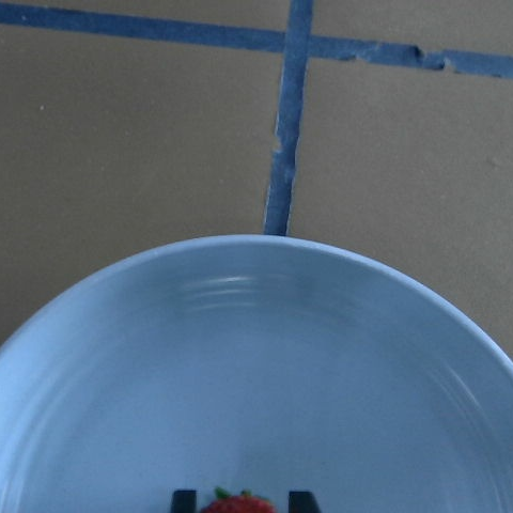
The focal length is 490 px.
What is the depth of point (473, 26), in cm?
19.7
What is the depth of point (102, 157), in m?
0.19
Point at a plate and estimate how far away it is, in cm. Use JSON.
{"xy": [127, 374], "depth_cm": 17.5}
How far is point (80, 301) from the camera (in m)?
0.16
